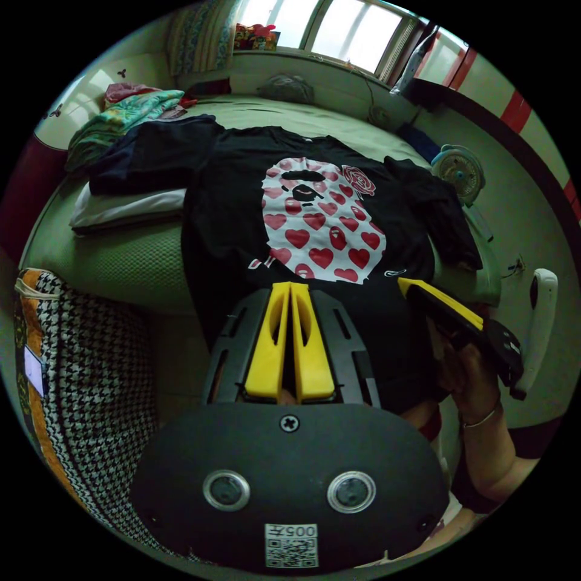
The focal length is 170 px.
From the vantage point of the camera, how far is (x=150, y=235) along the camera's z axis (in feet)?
0.689

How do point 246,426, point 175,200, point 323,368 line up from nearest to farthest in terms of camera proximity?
1. point 246,426
2. point 323,368
3. point 175,200

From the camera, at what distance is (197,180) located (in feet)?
0.732

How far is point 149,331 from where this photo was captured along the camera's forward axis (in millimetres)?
507

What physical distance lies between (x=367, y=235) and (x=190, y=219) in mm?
298

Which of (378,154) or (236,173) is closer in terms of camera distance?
(236,173)

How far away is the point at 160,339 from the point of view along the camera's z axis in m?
0.518

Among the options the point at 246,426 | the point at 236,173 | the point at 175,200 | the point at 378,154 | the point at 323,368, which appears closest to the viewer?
the point at 246,426

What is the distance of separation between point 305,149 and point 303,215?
267 millimetres

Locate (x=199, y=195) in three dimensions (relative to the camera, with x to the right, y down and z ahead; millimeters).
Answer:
(-157, -166, 232)

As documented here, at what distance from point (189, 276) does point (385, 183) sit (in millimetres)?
504

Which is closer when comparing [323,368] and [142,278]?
[323,368]

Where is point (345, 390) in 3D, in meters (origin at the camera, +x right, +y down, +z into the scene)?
(0.021, 0.039, 0.062)

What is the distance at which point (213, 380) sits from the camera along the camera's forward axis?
64mm

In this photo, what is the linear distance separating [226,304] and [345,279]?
18.1 cm

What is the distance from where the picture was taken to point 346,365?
0.070m

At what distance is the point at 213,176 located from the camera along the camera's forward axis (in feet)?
0.826

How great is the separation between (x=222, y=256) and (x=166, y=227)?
0.121 m

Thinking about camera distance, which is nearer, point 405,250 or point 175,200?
point 175,200

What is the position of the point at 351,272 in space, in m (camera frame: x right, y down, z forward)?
(0.095, -0.037, 0.263)

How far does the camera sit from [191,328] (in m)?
0.559

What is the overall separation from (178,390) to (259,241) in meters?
0.616

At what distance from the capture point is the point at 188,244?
0.714 feet
